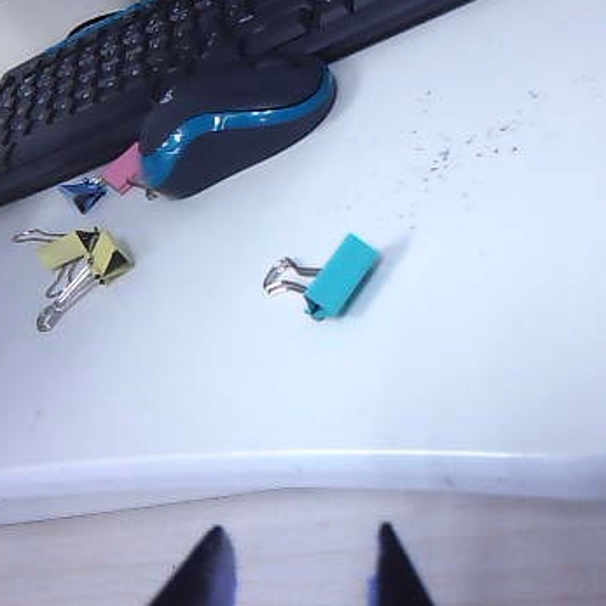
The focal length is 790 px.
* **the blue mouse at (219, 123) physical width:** 5 cm
